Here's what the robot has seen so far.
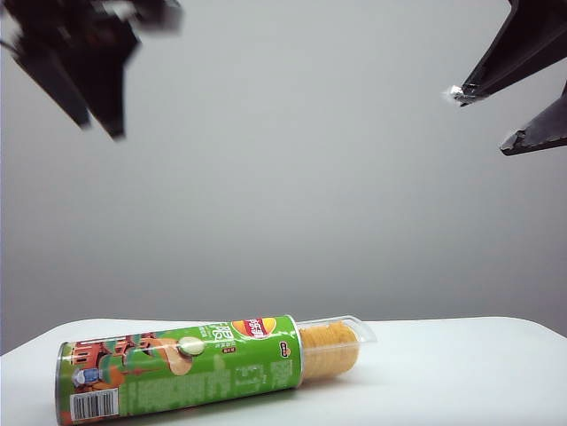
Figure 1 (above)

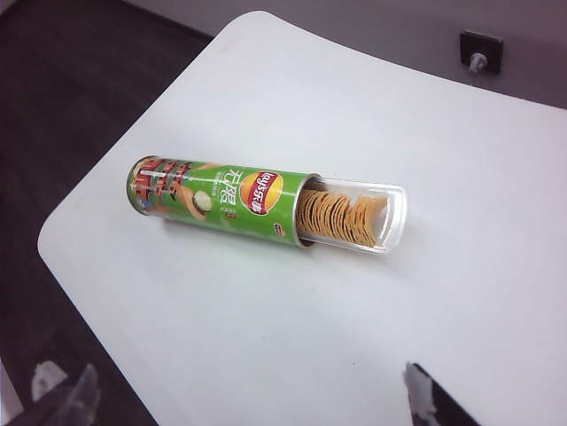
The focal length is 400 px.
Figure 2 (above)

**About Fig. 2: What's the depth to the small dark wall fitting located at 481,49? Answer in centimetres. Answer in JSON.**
{"estimate_cm": 83.7}

